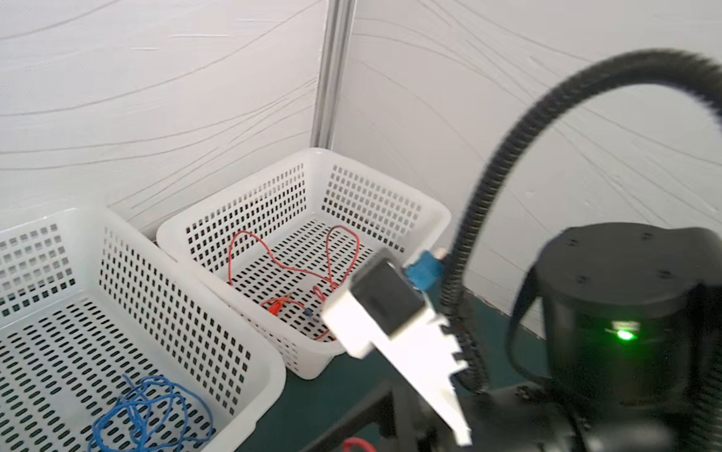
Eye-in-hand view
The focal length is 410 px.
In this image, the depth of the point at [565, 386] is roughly 19 cm.
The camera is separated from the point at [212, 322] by 40 cm.
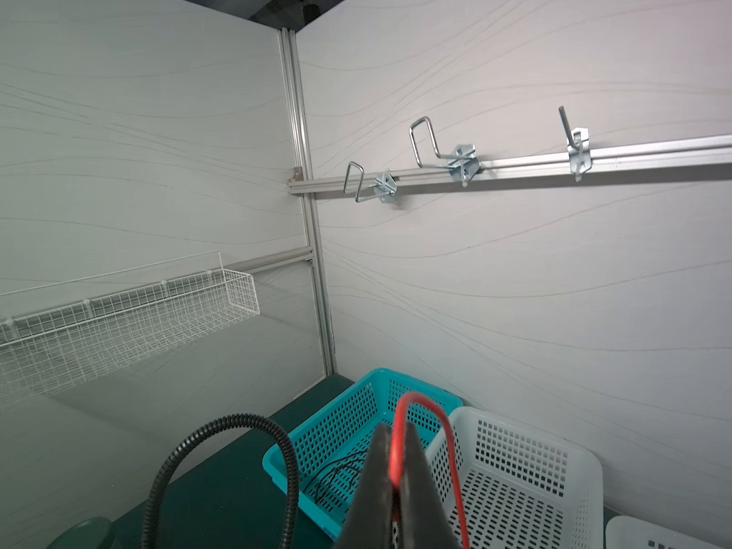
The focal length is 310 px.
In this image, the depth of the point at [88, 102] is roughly 59 cm.
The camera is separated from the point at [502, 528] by 51 cm.
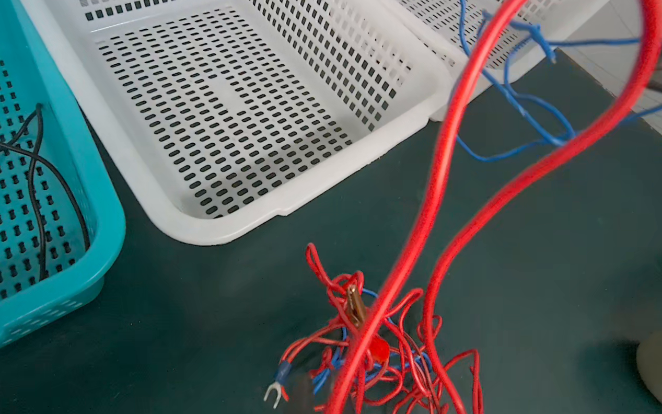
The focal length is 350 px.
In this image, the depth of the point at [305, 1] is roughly 38 cm.
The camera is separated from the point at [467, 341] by 31 cm.
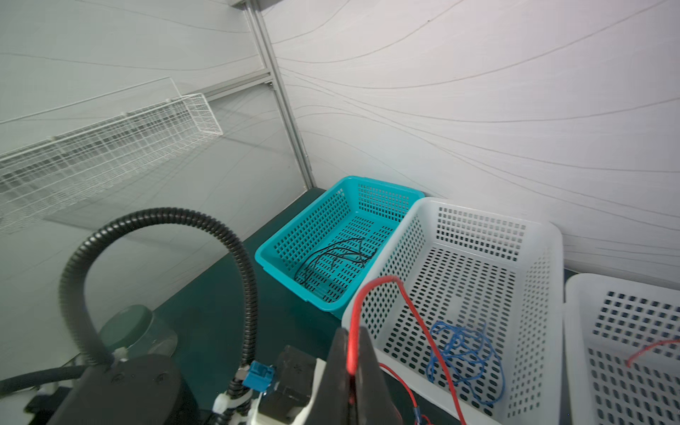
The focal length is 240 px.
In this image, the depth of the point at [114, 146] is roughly 51 cm.
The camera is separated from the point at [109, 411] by 14 cm.
